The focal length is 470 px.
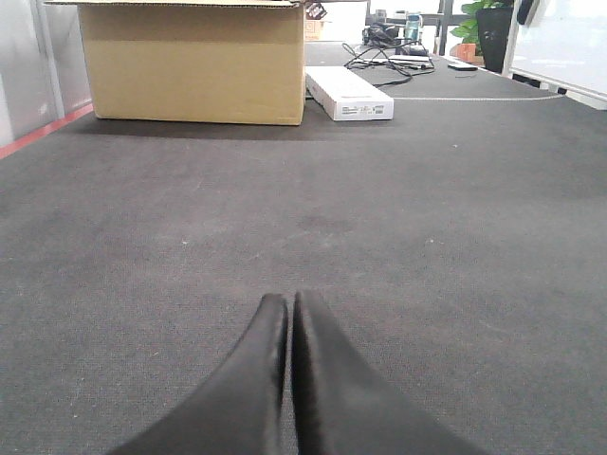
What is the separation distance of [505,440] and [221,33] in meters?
0.85

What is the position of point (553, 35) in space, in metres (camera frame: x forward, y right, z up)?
(1.417, 0.792, 0.517)

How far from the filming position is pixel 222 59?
0.95 meters

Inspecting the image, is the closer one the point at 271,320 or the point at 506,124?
the point at 271,320

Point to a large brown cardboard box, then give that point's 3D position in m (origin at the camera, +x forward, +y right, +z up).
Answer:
(192, 62), at (0.959, -0.202, 0.296)

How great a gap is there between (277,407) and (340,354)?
0.02 meters

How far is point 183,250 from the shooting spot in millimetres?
506

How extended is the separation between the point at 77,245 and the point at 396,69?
151.8 centimetres

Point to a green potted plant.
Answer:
(476,23)

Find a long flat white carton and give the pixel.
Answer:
[348, 93]

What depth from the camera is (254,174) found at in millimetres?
725

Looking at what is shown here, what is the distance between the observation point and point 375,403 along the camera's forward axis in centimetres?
7.1

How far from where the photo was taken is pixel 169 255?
494 millimetres

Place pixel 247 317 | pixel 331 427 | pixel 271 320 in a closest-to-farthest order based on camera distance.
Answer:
1. pixel 331 427
2. pixel 271 320
3. pixel 247 317

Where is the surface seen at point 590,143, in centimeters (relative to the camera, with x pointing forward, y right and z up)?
(89.8, 57.2, 12.0)

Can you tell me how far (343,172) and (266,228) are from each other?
235 mm

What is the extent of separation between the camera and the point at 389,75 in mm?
1671

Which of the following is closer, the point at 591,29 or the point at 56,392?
the point at 56,392

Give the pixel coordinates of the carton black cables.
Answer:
(411, 69)

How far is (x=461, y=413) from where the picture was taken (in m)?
0.31

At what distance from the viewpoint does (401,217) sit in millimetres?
585
